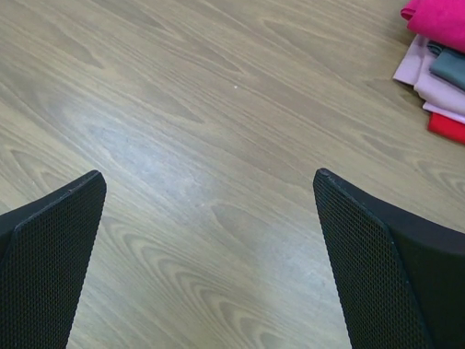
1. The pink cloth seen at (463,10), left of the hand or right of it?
right
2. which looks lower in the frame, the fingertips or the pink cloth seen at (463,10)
the fingertips
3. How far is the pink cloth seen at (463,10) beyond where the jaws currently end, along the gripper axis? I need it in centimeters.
20.9 centimeters
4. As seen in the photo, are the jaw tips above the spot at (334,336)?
yes
